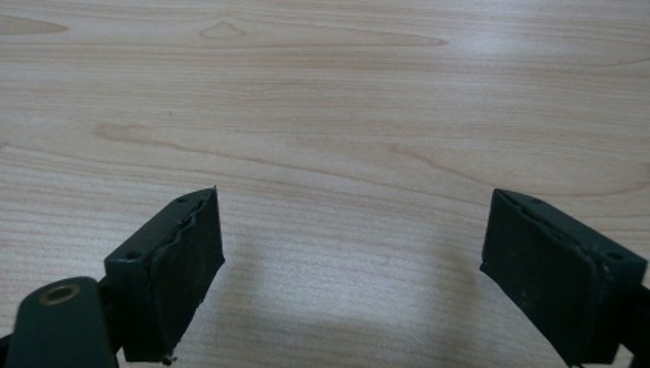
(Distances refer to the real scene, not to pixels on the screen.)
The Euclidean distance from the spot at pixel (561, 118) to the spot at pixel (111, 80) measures 19.0 centimetres.
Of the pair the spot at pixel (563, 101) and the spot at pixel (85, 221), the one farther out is the spot at pixel (563, 101).
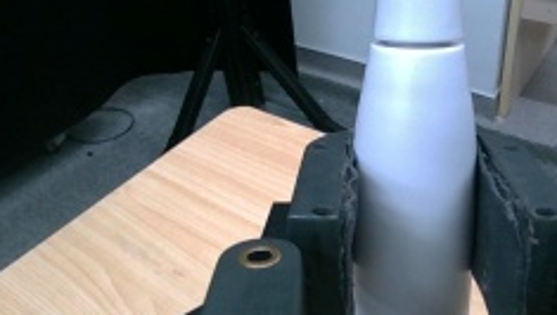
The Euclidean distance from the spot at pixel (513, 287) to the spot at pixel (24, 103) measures 155.1 centimetres.
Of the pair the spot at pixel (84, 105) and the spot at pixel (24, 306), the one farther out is the spot at pixel (84, 105).
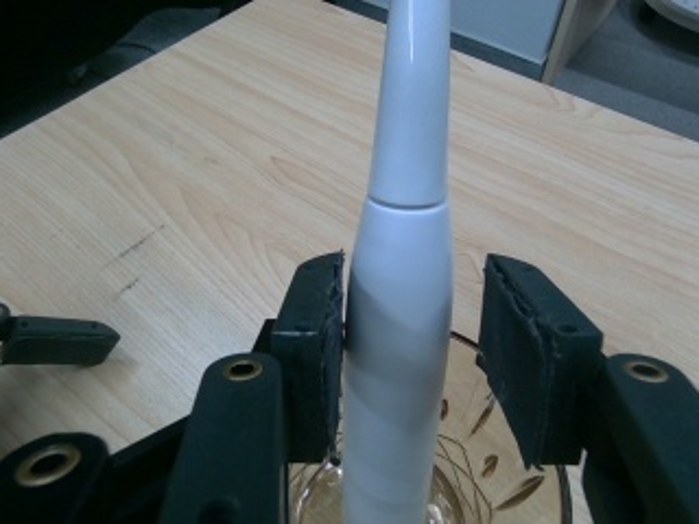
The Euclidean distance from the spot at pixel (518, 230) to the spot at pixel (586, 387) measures 21.1 centimetres.
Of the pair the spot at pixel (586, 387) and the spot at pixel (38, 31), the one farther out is the spot at pixel (38, 31).
